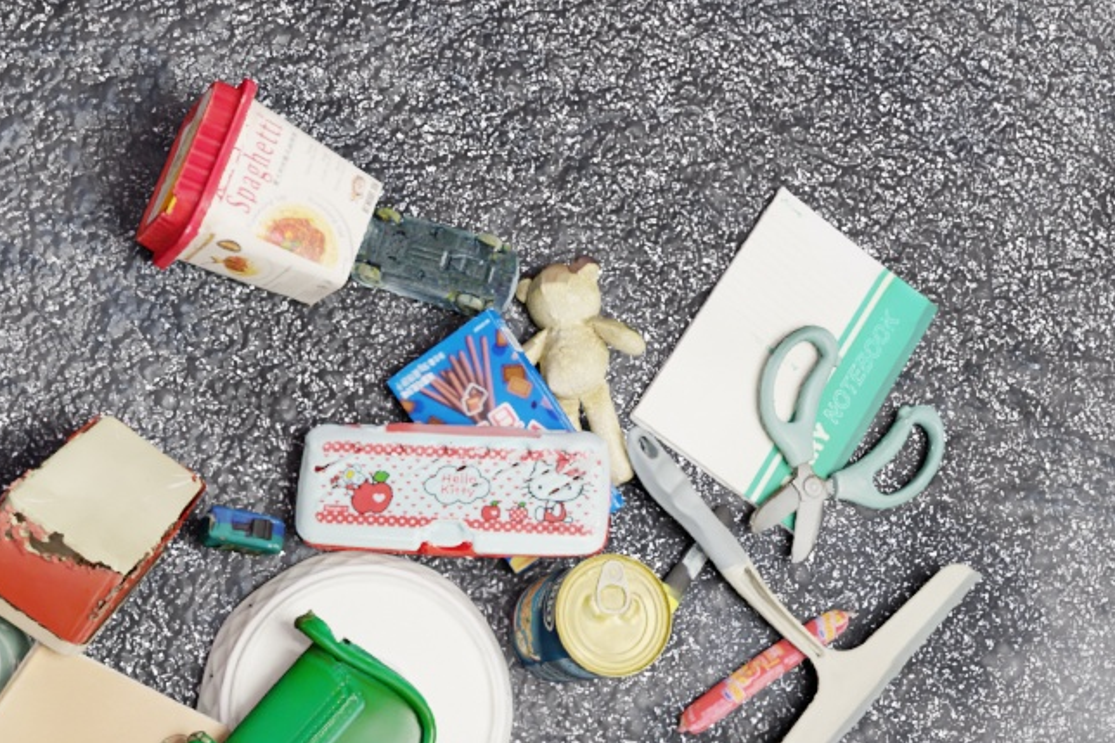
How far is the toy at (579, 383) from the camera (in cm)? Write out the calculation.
Opposite edges: (517, 287), (632, 474)
Real span ~ 14.9 cm
Apparent span = sqrt((632 - 517)**2 + (474 - 287)**2) = 220 px
Focal length ~ 1590 px
Depth = focal length * real span / apparent span = 1590 * 14.9 / 220 = 107.7 cm
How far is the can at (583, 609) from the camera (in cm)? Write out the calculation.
Opposite edges: (511, 617), (673, 616)
Real span ~ 10.4 cm
Apparent span = sqrt((673 - 511)**2 + (617 - 616)**2) = 162 px
Depth = focal length * real span / apparent span = 1590 * 10.4 / 162 = 102.1 cm
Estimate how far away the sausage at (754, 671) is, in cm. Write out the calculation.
Opposite edges: (679, 728), (847, 613)
Real span ~ 14.0 cm
Apparent span = sqrt((847 - 679)**2 + (728 - 613)**2) = 204 px
Depth = focal length * real span / apparent span = 1590 * 14.0 / 204 = 109.1 cm
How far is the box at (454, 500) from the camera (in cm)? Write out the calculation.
Opposite edges: (295, 484), (610, 498)
Real span ~ 20.1 cm
Apparent span = sqrt((610 - 295)**2 + (498 - 484)**2) = 315 px
Depth = focal length * real span / apparent span = 1590 * 20.1 / 315 = 101.5 cm
